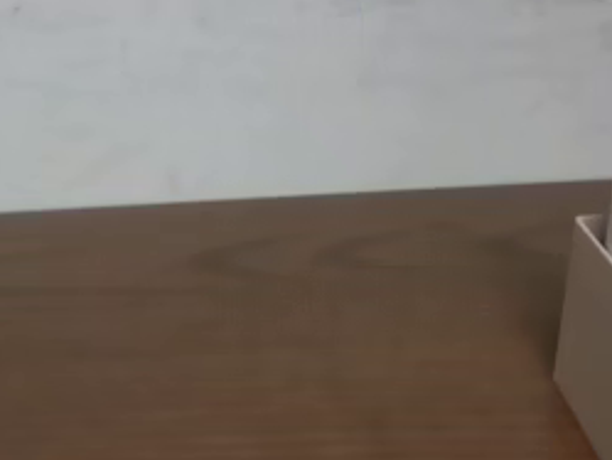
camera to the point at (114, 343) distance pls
Approximately 17.8 inches.
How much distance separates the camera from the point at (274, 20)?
About 22.4 inches.
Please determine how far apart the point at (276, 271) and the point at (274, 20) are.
Somewhere around 7.0 inches.
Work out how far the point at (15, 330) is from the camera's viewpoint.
About 18.5 inches from the camera.
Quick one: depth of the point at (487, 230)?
Somewhere near 22.2 inches.
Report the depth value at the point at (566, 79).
Looks like 23.6 inches.
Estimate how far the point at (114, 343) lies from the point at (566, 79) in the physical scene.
Straight line: 15.0 inches.
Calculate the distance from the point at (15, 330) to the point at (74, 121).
Roughly 7.2 inches in a straight line.
